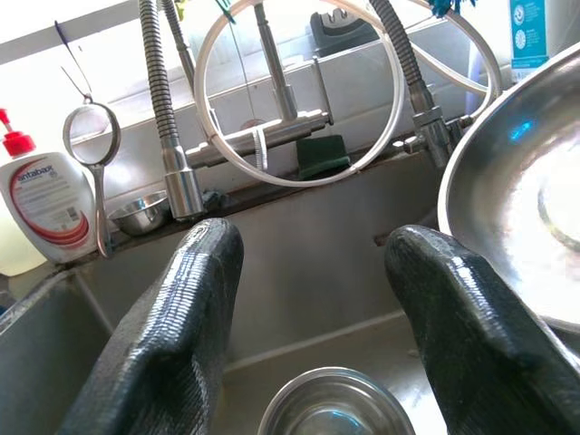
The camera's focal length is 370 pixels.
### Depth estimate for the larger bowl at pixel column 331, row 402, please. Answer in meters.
~0.38 m

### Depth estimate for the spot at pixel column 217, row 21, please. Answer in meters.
~0.40 m

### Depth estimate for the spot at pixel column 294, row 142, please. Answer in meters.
~0.47 m

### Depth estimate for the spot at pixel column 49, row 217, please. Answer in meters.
~0.43 m

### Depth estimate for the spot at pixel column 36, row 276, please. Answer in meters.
~0.44 m

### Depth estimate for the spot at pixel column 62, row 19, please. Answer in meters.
~0.43 m

